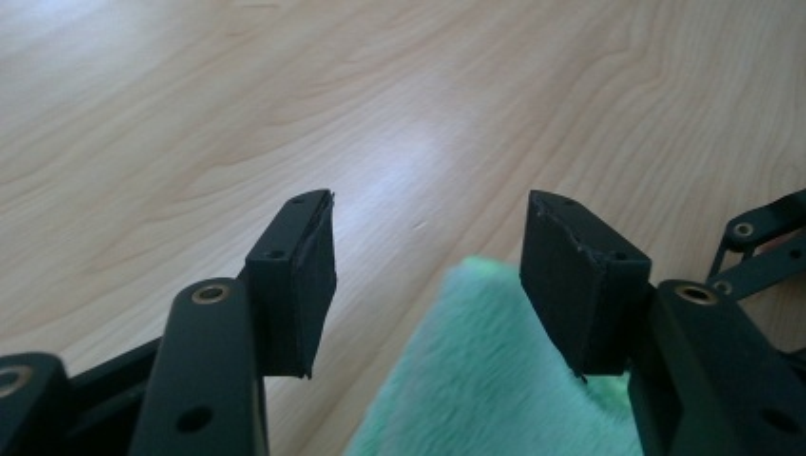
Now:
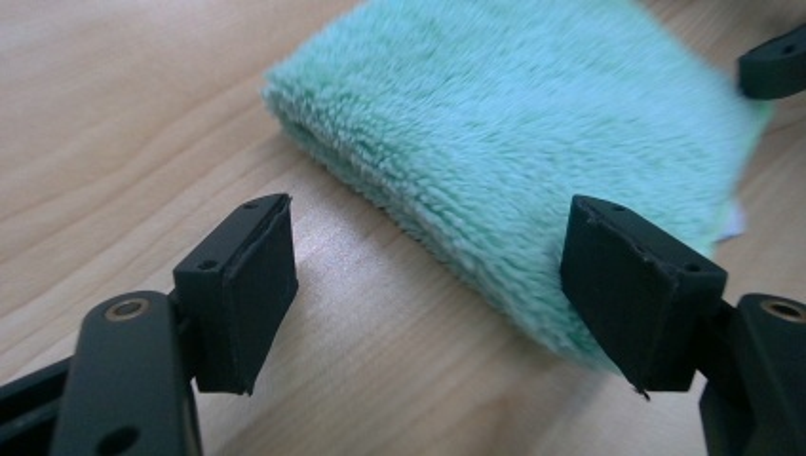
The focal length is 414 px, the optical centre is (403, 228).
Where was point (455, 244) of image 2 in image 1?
moved
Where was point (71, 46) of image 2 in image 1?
out of view
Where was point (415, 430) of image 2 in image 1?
out of view
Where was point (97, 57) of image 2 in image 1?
out of view
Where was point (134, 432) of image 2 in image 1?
on the gripper
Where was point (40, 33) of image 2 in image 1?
out of view
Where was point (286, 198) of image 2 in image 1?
on the gripper
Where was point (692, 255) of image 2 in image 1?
on the gripper
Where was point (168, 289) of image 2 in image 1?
on the gripper
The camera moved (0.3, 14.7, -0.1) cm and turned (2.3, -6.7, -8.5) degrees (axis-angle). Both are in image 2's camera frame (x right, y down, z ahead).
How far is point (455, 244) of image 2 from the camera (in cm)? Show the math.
In image 1: it moved, so can't triangulate
Estimated depth ≈ 9.9 cm
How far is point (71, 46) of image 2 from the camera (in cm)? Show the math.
In image 1: out of view, so can't triangulate
Estimated depth ≈ 13.6 cm
